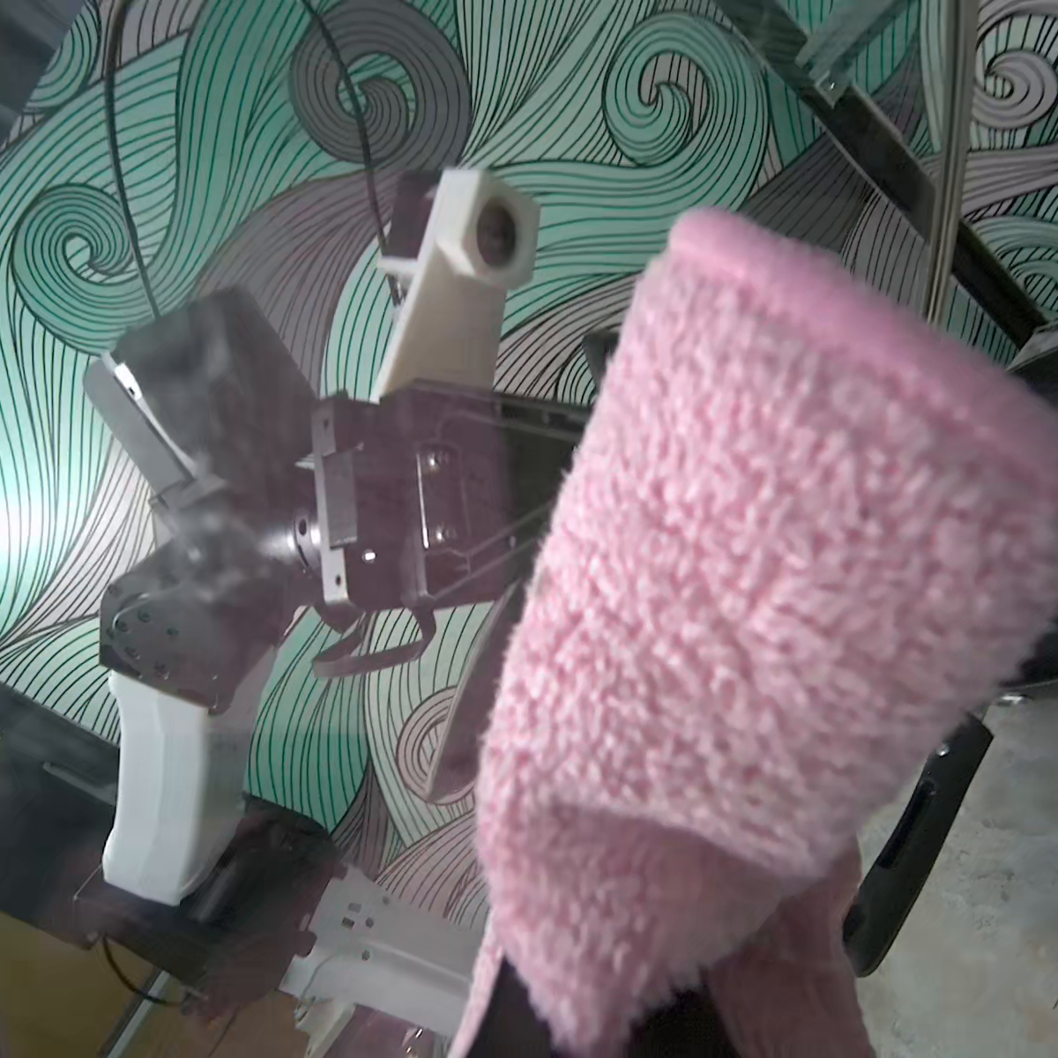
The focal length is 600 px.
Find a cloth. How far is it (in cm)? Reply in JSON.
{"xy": [780, 569], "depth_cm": 5.2}
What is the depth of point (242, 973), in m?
0.369
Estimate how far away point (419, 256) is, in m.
0.204
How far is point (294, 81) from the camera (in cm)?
58.3
